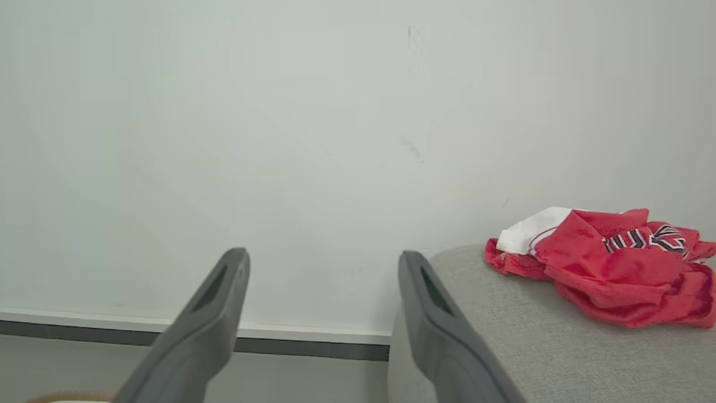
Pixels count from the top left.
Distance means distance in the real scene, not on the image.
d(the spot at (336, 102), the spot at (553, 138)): 0.330 m
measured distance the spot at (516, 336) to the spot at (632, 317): 0.090 m
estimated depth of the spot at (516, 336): 0.338 m
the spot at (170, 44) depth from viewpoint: 0.546 m
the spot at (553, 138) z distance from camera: 0.599 m
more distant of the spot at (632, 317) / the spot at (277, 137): The spot at (277, 137)
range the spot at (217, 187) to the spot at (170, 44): 0.219 m
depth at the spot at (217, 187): 0.620 m
